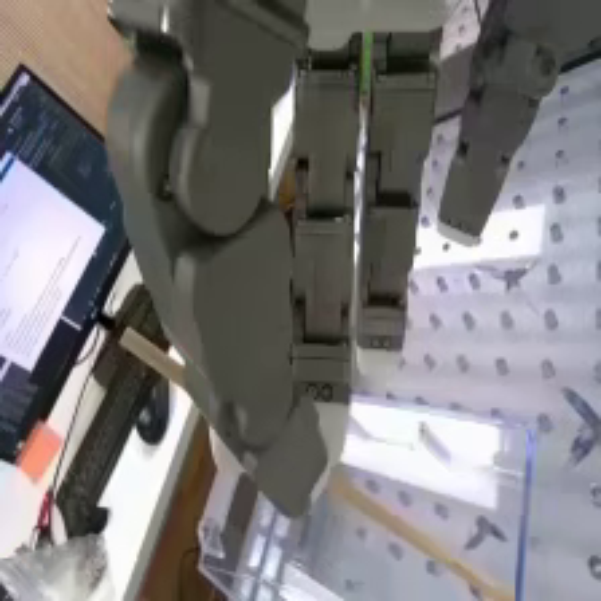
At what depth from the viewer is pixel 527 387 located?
0.720 feet

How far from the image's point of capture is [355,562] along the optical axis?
0.799ft

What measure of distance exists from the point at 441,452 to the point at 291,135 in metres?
0.639

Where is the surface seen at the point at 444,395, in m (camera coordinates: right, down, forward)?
(0.096, 0.050, 0.252)

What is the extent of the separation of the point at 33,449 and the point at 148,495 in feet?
1.220

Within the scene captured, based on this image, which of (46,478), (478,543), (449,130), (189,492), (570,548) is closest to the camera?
(570,548)

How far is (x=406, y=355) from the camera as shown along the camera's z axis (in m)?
0.285

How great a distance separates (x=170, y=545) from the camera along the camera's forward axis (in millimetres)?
1579

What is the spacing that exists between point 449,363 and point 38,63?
2.310 metres

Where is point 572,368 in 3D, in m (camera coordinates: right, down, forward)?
(0.153, 0.030, 0.207)

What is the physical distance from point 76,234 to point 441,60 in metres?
0.778

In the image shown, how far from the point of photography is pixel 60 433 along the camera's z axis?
35.36 inches

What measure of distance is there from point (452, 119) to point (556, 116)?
9.5cm

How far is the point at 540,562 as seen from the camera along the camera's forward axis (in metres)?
0.182

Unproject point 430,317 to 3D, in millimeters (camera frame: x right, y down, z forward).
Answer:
(97, 11, 284)

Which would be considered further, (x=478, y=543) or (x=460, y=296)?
(x=460, y=296)

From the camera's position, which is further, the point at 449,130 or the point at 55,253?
the point at 55,253

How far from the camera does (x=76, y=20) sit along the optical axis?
1.864 m

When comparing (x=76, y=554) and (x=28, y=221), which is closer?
(x=76, y=554)

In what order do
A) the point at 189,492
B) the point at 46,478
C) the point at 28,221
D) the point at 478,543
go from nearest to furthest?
the point at 478,543
the point at 28,221
the point at 46,478
the point at 189,492

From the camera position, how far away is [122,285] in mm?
1053

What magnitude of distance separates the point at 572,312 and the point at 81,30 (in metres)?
2.367

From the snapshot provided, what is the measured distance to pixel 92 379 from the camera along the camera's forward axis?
35.47 inches
